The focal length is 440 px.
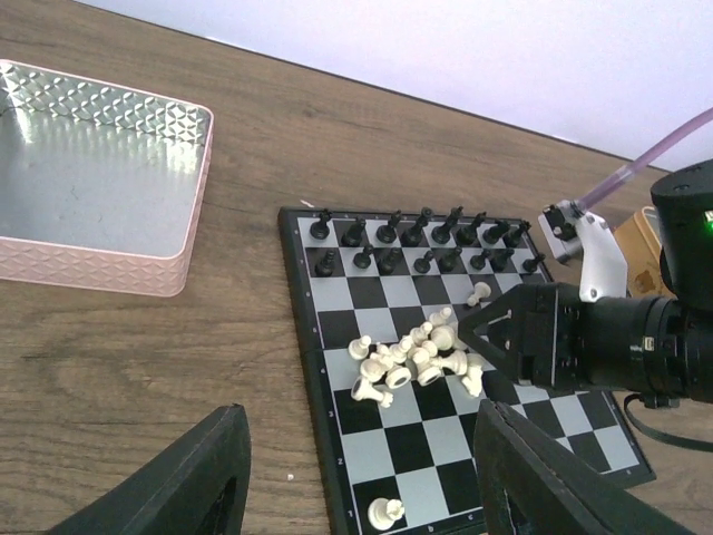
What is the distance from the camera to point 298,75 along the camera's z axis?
549 mm

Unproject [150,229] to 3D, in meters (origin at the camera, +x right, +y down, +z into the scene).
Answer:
(-0.172, -0.035, 0.356)

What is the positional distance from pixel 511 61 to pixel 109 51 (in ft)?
1.654

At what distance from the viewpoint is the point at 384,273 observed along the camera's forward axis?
39.2 cm

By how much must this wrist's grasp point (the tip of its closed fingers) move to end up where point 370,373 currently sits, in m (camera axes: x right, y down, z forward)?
(0.006, 0.041, 0.227)

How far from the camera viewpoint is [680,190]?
201 mm

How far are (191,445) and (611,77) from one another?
0.751m

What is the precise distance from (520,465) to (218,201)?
0.374m

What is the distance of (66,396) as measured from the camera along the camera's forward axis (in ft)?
0.897

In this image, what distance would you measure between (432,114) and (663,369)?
1.514 feet

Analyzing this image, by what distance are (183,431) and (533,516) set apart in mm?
268

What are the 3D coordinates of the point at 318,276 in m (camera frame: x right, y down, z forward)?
(-0.036, 0.005, 0.367)

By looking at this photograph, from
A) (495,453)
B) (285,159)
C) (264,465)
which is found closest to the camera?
(495,453)

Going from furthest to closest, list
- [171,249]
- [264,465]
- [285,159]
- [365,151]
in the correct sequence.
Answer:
[365,151]
[285,159]
[171,249]
[264,465]

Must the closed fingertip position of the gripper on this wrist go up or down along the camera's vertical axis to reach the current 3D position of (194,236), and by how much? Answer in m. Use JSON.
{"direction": "up", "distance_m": 0.063}

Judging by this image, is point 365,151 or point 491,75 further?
point 491,75

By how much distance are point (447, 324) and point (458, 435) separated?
0.090 m

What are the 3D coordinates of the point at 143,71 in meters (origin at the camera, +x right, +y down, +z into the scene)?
(-0.233, -0.213, 0.463)

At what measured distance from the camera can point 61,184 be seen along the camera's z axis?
353 mm

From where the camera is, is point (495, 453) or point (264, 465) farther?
point (264, 465)

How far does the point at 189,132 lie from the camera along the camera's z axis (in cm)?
40.7

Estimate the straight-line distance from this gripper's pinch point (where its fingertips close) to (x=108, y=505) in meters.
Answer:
0.051

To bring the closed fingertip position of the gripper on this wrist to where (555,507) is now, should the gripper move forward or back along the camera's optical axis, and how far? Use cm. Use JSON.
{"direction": "back", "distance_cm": 3.4}

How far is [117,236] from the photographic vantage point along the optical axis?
343mm

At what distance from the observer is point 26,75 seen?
0.352 metres

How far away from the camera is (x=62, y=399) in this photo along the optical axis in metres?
0.272

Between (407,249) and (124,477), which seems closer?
(124,477)
